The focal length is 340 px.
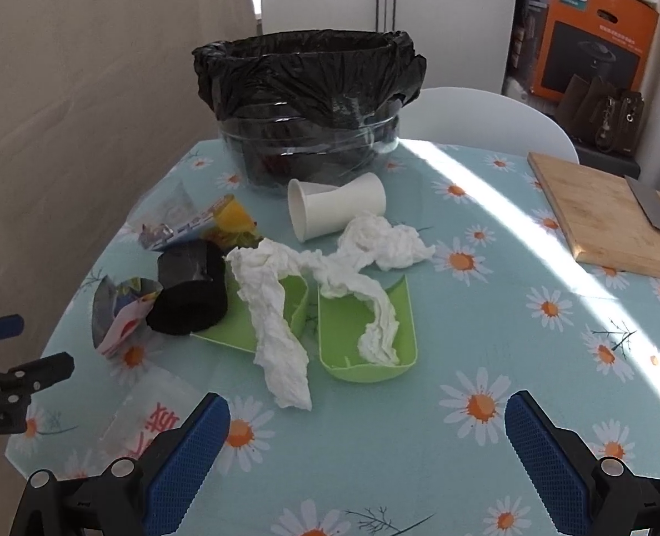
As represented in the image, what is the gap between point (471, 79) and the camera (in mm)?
1159

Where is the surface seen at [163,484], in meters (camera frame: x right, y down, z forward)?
(-0.042, 0.050, 0.063)

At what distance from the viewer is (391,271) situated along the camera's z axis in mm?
325

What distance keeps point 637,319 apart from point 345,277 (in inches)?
12.85

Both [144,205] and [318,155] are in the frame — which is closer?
[318,155]

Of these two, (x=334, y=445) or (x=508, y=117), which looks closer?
(x=334, y=445)

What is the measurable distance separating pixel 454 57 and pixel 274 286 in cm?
133.5

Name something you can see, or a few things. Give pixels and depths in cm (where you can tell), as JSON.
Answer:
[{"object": "wooden cutting board", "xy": [614, 214], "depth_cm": 36.3}, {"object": "white chair", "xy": [475, 120], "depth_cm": 56.3}, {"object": "tipped white paper cup", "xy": [336, 206], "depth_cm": 32.3}, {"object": "orange box", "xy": [598, 36]}, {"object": "black bag", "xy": [309, 98], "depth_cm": 30.0}]

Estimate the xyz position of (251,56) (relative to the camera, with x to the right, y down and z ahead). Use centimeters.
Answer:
(-12.0, -30.9, 42.1)

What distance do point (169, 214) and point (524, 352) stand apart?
17.31 inches

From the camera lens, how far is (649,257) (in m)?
0.301

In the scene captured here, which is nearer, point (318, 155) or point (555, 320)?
point (555, 320)

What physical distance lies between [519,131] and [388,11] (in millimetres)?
900

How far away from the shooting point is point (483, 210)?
1.280 ft

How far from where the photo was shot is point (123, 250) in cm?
38.3

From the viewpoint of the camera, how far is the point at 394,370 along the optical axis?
0.742 feet

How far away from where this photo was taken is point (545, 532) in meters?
0.146

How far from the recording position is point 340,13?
106.8 centimetres
